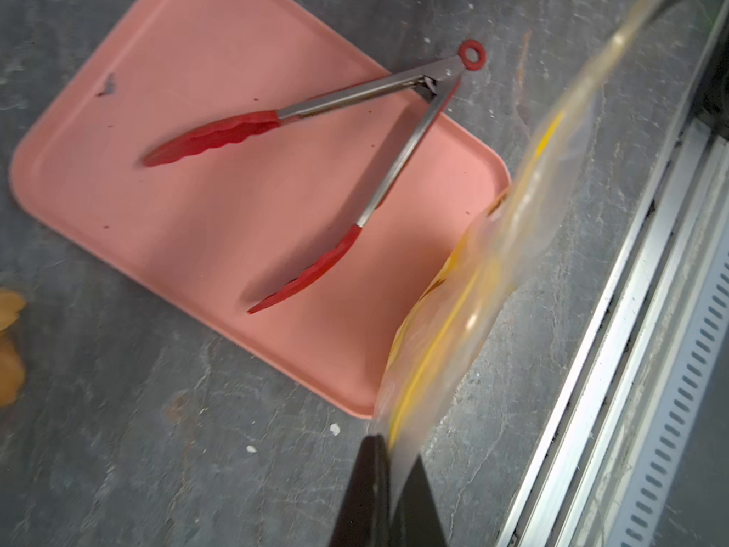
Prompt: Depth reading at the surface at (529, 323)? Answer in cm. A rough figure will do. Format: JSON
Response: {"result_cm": 30}

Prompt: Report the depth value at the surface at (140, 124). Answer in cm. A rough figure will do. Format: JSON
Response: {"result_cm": 27}

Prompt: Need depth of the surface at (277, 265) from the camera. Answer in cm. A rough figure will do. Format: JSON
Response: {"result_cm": 28}

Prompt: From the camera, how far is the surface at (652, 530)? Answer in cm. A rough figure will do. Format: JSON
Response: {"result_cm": 31}

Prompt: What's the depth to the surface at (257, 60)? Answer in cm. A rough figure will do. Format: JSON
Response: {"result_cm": 28}

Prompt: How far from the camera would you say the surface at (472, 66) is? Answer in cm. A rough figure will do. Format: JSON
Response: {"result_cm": 27}

